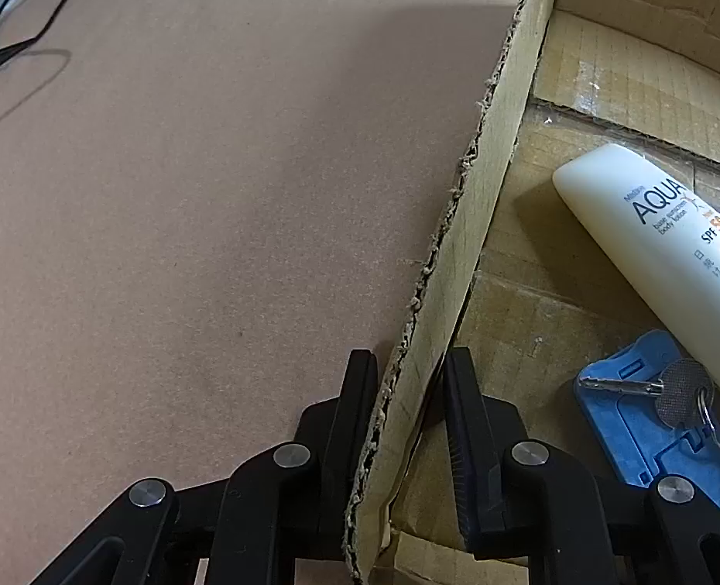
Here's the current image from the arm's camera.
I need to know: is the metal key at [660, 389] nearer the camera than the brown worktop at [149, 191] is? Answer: Yes
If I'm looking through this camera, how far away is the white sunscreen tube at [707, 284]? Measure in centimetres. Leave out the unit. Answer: 11.0
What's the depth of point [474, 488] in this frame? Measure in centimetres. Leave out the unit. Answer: 7.6
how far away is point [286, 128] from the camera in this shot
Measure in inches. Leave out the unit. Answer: 6.9
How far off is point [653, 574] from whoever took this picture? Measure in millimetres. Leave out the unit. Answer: 54
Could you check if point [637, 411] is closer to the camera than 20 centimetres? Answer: Yes
